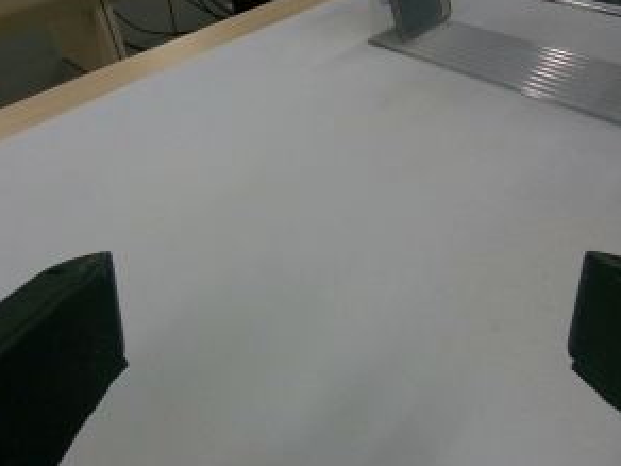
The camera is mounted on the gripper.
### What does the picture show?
Two dark gripper jaws are held over a mostly bare white surface with a wooden edge, with a ridged, see-through strip at the upper right and some cables in the background.

### is the spot at 496,286 closer than 10 centimeters to the camera
(yes/no)
No

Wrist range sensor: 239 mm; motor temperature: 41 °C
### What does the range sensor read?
239 mm

### How far into the scene is the spot at 354,235, counting from the camera, in centimeters? No need to be exact. Leave out the unit.
27

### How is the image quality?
The image is a little soft and grainy, with dull, greyish lighting.

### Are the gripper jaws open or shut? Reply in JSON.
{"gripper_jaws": "open"}

